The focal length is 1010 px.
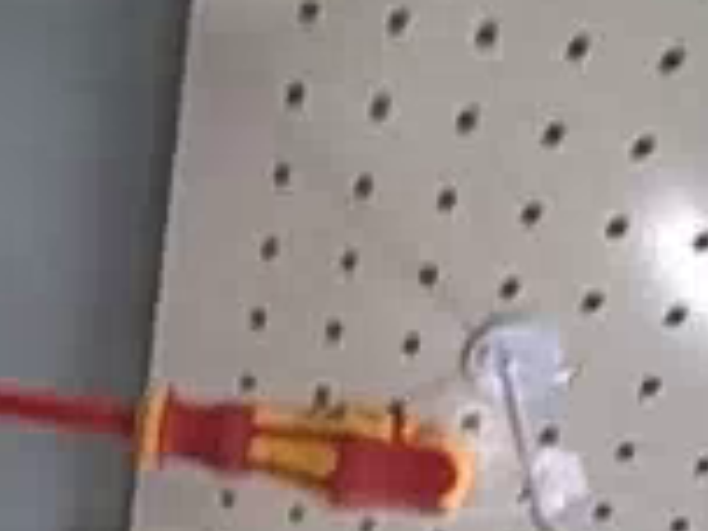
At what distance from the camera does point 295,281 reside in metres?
0.381

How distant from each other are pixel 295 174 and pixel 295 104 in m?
0.026

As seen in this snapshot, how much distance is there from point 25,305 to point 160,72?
0.394 ft

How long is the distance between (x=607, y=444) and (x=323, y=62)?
182 mm

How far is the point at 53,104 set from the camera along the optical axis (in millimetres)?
381

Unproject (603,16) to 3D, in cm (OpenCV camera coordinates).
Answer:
(7.6, -7.9, 34.3)

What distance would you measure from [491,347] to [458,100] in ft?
0.308

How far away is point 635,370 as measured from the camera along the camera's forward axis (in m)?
0.395

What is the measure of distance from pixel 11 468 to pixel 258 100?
8.74 inches

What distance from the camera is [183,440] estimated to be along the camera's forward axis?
31.0cm

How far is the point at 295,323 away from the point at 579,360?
0.341 ft

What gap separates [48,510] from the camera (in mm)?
463

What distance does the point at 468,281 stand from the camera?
38.0cm

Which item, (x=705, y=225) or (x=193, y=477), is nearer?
(x=705, y=225)

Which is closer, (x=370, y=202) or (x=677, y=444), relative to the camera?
(x=370, y=202)

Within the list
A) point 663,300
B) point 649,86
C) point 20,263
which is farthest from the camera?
point 20,263

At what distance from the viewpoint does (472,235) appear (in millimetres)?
373

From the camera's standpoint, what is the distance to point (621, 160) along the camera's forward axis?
362mm

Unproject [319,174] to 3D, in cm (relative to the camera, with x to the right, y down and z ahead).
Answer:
(-1.4, -3.2, 36.4)

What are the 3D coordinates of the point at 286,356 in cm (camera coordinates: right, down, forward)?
(-2.7, 3.5, 39.3)

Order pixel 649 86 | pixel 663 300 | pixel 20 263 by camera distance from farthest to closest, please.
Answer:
pixel 20 263 > pixel 663 300 > pixel 649 86

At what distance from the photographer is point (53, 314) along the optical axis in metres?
0.419
